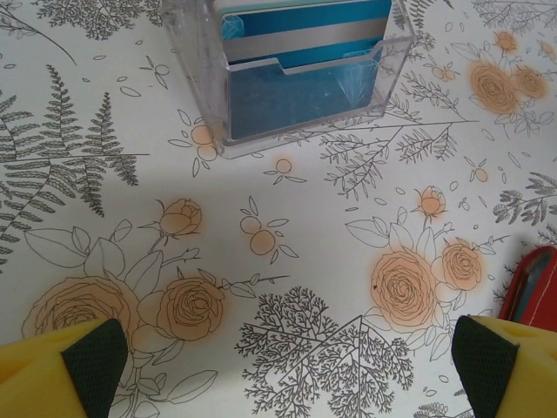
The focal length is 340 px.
To line up with the red card holder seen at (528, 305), the gripper must shift right.
Depth-wise, along the approach, the red card holder lies in front of the fingers by 73 mm.
